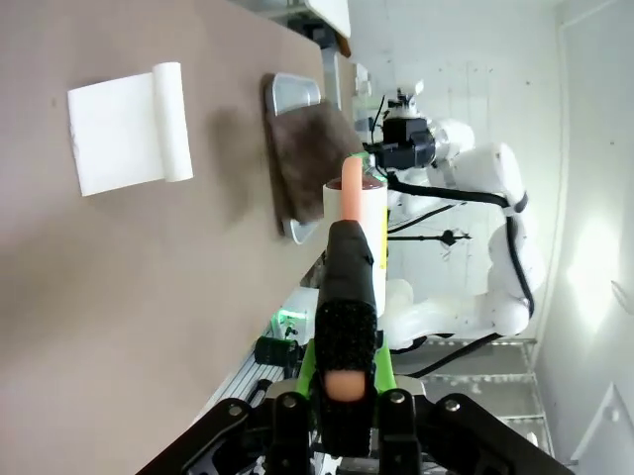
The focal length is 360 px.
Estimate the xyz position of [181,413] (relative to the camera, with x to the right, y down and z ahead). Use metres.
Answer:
(-0.191, 0.209, 0.425)

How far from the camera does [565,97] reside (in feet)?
9.718

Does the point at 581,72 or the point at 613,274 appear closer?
the point at 613,274

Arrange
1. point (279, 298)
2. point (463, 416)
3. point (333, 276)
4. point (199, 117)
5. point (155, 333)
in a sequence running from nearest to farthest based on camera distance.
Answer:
point (463, 416), point (333, 276), point (155, 333), point (199, 117), point (279, 298)

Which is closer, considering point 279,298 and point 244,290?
point 244,290

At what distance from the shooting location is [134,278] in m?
0.355

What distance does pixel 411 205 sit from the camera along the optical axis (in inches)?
76.52

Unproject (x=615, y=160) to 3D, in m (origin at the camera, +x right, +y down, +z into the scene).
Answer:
(2.312, -0.768, 2.095)

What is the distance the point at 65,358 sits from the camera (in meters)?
0.260

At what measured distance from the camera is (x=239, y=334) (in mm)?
582

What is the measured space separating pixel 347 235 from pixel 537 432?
12.408ft

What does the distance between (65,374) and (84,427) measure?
0.061m

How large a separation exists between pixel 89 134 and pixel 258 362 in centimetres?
79.8

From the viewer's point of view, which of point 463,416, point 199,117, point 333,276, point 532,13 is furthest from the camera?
point 532,13

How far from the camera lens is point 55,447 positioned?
9.03 inches

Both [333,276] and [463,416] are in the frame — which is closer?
[463,416]

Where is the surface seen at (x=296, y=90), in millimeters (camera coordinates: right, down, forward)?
(-65, -396, 784)

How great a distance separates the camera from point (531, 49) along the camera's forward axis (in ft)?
9.557

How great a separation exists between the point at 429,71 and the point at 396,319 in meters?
3.357

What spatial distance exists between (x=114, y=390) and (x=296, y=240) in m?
0.491

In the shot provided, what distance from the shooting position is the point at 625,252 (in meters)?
1.956

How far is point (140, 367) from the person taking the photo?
1.172ft

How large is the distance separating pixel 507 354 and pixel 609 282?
1878 millimetres
